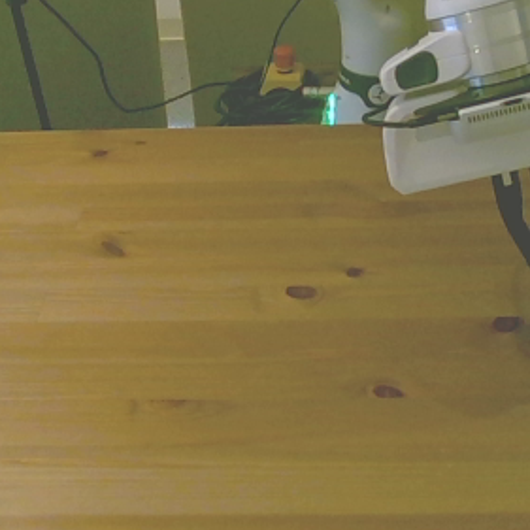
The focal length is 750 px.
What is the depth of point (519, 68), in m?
0.517
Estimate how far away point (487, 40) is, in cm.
51.4
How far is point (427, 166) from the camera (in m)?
0.573
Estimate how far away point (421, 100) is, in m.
0.550
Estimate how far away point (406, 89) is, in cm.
54.5
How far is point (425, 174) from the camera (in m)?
0.575
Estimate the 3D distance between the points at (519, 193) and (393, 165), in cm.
9.9
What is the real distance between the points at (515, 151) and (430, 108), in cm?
7.1
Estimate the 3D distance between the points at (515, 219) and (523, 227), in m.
0.008
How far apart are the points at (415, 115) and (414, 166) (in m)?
0.040
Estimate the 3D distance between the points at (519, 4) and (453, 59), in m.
0.056
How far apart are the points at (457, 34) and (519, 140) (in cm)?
9.6
